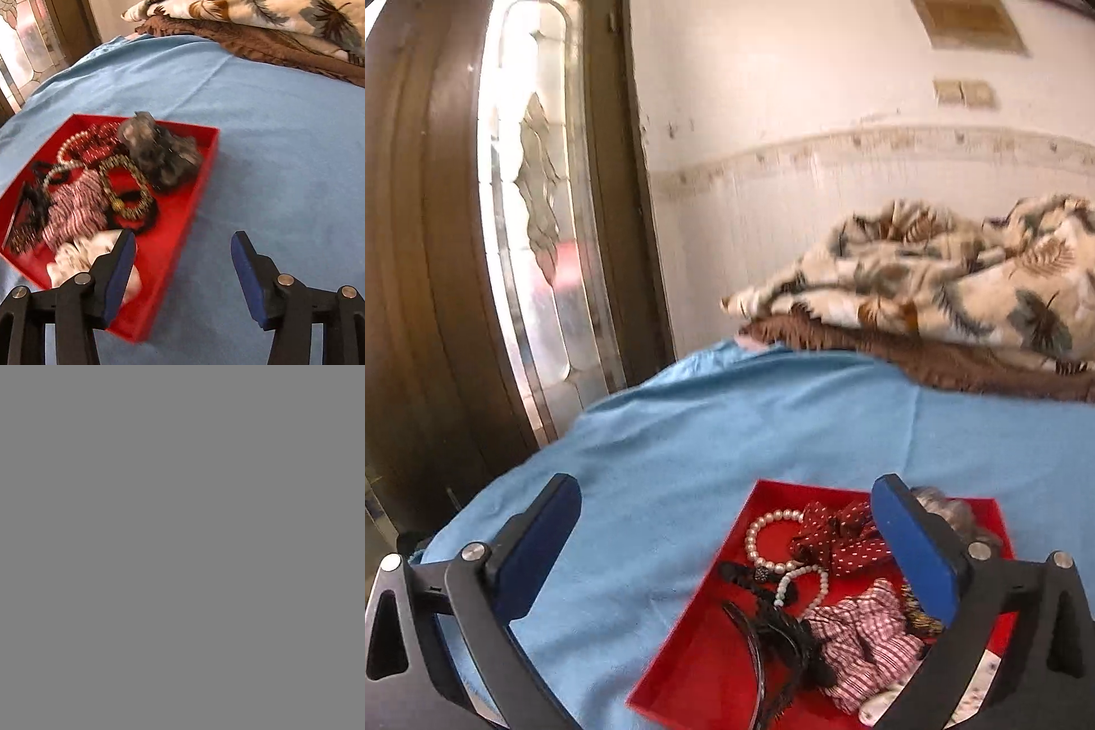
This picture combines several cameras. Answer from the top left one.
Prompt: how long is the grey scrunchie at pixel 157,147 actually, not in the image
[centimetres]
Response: 9.4 cm

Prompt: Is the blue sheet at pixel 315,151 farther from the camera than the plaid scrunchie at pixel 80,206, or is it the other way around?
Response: the blue sheet

